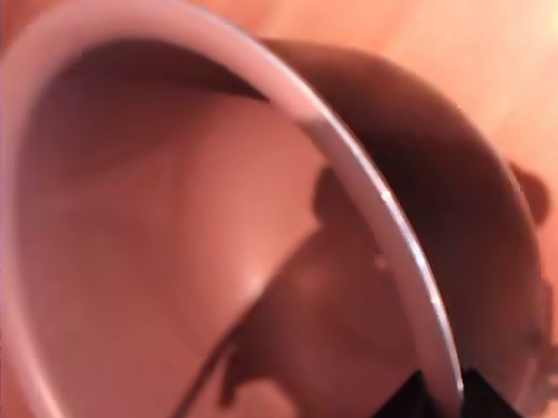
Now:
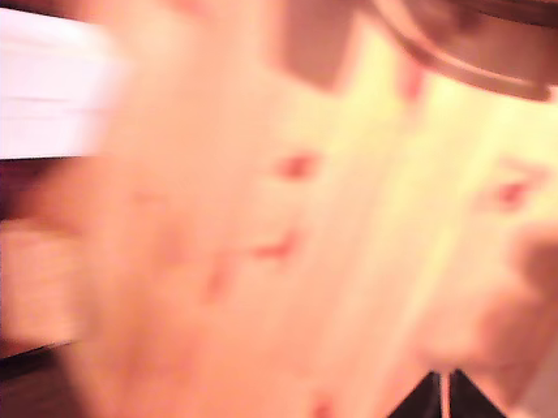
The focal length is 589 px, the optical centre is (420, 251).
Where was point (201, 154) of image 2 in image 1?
out of view
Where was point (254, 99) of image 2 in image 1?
out of view
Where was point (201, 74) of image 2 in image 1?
out of view
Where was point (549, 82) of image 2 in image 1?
out of view
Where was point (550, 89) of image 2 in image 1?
out of view
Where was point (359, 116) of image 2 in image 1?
out of view
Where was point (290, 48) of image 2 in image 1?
out of view
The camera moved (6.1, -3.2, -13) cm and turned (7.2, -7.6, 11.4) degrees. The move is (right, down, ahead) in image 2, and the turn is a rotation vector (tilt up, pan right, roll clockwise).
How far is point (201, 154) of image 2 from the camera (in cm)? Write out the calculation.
Match in image 1: out of view, so can't triangulate
Depth ≈ 39.9 cm
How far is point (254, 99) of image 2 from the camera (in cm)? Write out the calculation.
Match in image 1: out of view, so can't triangulate
Depth ≈ 37.7 cm
